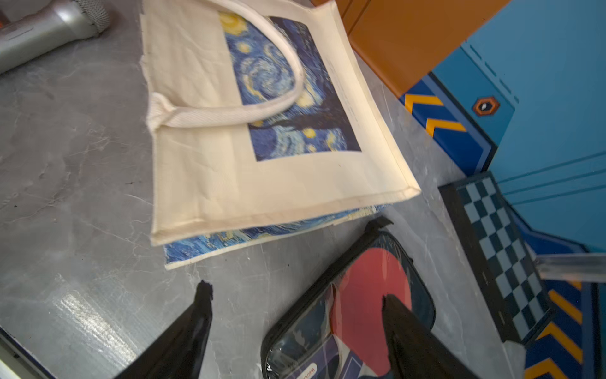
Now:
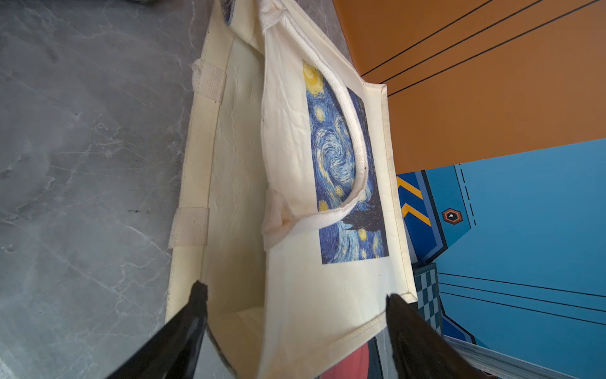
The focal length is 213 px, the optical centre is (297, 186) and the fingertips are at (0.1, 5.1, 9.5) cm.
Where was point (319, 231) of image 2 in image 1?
[251, 137]
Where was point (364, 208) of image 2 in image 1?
[312, 112]
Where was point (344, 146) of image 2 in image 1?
[278, 65]
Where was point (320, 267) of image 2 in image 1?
[254, 164]
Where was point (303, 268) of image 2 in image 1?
[227, 163]
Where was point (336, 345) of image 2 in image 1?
[269, 217]
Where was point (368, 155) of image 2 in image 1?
[314, 66]
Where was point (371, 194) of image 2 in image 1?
[323, 99]
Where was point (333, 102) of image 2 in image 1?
[260, 34]
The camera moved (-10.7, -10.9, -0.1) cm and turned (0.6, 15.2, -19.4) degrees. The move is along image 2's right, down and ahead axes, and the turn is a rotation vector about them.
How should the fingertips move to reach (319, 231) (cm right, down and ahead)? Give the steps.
In image 1: (251, 137)
Lens distortion: small
Corrected for the turn = (251, 137) rotated by (-0.6, -15.2, 19.4) degrees = (209, 112)
Disparity in y = 112 − 231 = -119 px
Pixels from centre = 112 − 186 = -74 px
Depth = (focal length × move down − pixels from centre × move ahead) / disparity = (213 × (-10.9) − (-74) × (-0.1)) / (-119) = (-2321.7 − 7.4) / (-119) = -2329.1 / (-119) = 19.6 cm
Right of the camera ≈ 2.1 cm
Down from the camera ≈ 3.9 cm
Offset = (right, down, depth) − fingertips = (2.1, 3.9, 19.6) − (0.1, 5.1, 9.5) = (2.0, -1.2, 10.1) cm
Between the fingers? no
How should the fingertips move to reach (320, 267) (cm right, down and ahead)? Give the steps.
In image 1: (254, 164)
Lens distortion: small
Corrected for the turn = (254, 164) rotated by (-0.6, -15.2, 19.4) degrees = (202, 140)
Disparity in y = 140 − 267 = -127 px
Pixels from centre = 140 − 186 = -46 px
Depth = (focal length × move down − pixels from centre × move ahead) / disparity = (213 × (-10.9) − (-46) × (-0.1)) / (-127) = (-2321.7 − 4.6) / (-127) = -2326.3 / (-127) = 18.3 cm
Right of the camera ≈ 2.0 cm
Down from the camera ≈ 6.5 cm
Offset = (right, down, depth) − fingertips = (2.0, 6.5, 18.3) − (0.1, 5.1, 9.5) = (1.9, 1.4, 8.8) cm
Between the fingers? no
